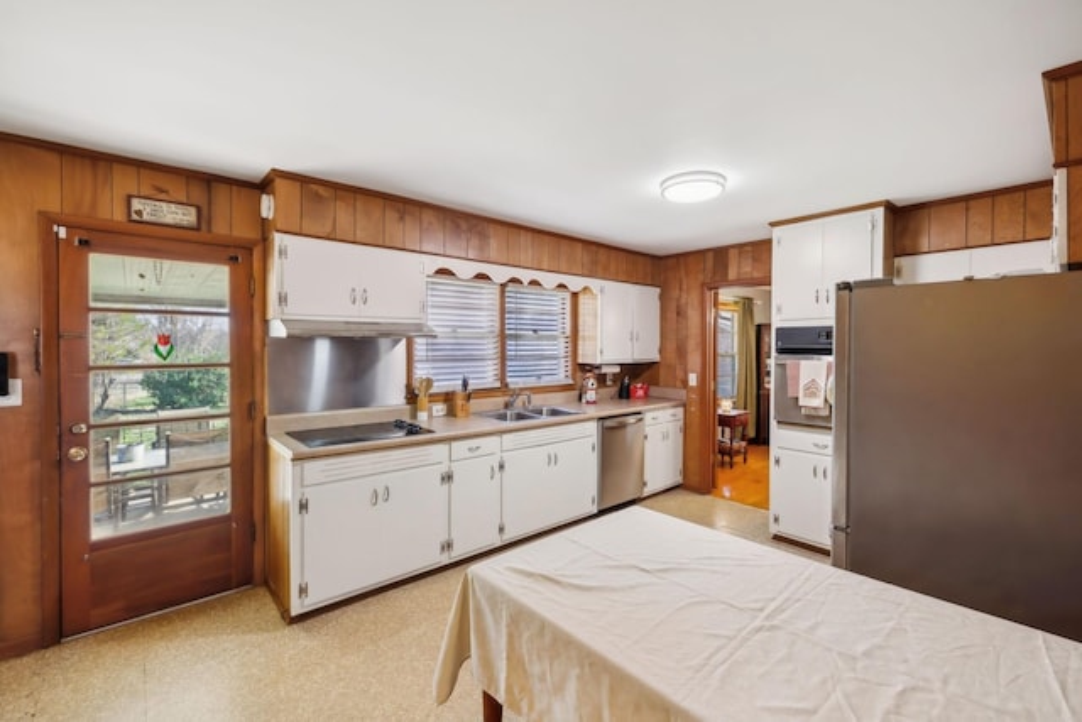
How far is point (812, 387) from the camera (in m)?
3.451
